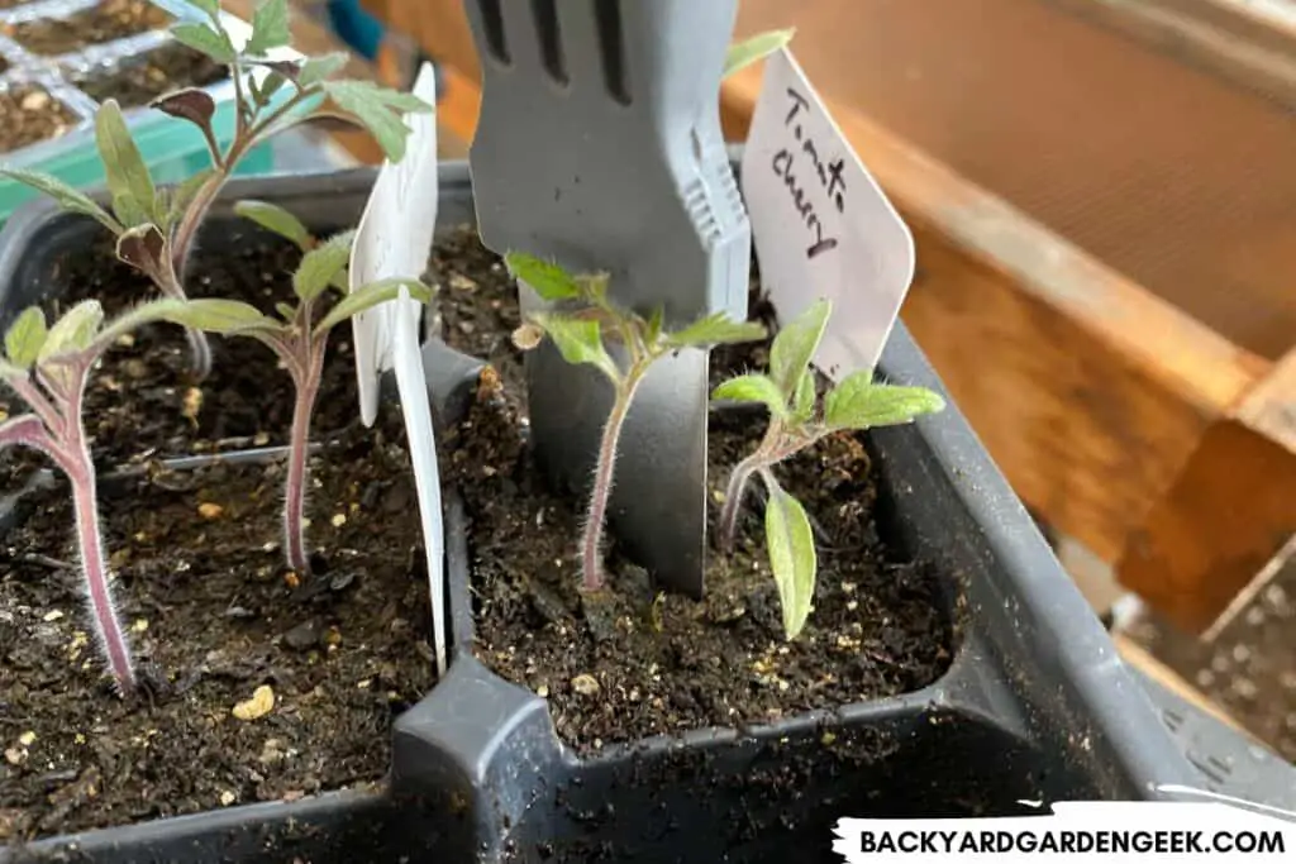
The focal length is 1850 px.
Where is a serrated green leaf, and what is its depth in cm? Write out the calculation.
Position in the image: (791, 555)
Edge pixels: (770, 476), (800, 633)
Apparent size = √((800 − 770)² + (633 − 476)²) = 160 px
True size ≈ 1.7 cm
Depth = focal length × true size / apparent size = 1850 × 1.7 / 160 = 19.7 cm
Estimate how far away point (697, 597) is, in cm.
22.0
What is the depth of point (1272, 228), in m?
0.253
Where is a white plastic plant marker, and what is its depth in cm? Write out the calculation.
Position in the image: (396, 323)
Edge pixels: (423, 68), (438, 669)
Apparent size = √((438 − 423)² + (669 − 68)²) = 601 px
True size ≈ 6.9 cm
Depth = focal length × true size / apparent size = 1850 × 6.9 / 601 = 21.2 cm
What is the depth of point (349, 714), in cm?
20.7
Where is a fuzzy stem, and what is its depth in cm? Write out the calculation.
Position in the image: (94, 548)
Edge pixels: (84, 377), (122, 691)
Apparent size = √((122 − 84)² + (691 − 377)²) = 316 px
True size ≈ 3.4 cm
Depth = focal length × true size / apparent size = 1850 × 3.4 / 316 = 19.9 cm
